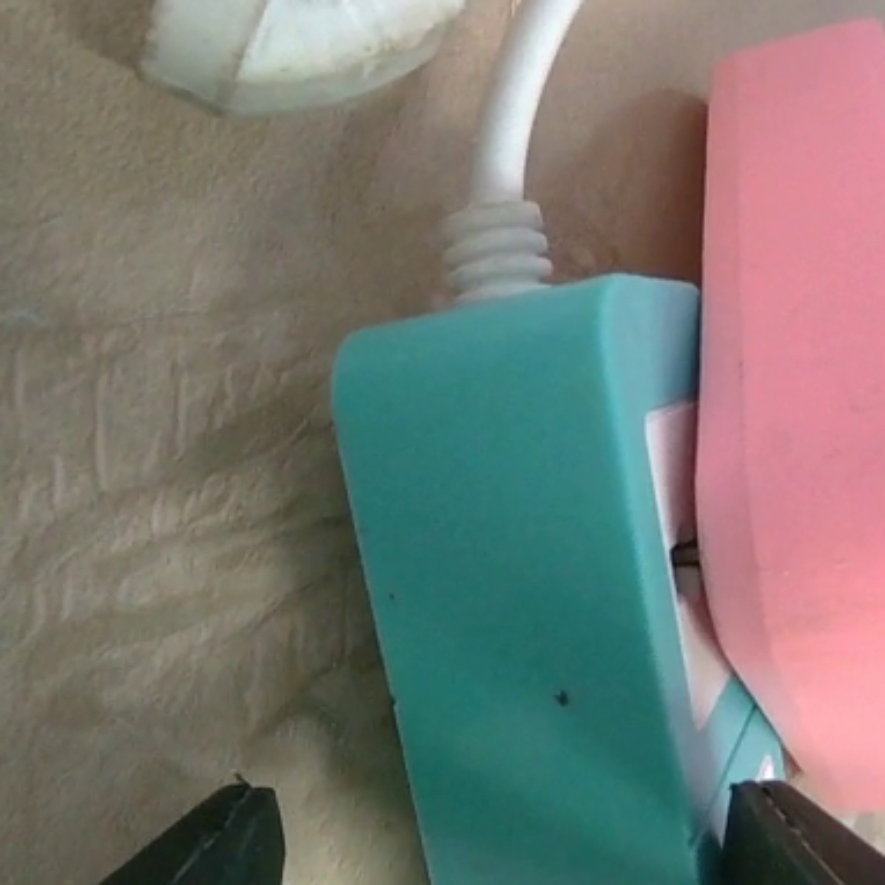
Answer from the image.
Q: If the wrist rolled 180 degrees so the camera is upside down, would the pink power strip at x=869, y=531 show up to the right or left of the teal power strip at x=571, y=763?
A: Left.
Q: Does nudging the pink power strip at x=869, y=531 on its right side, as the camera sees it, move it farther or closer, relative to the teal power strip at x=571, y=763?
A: Closer.
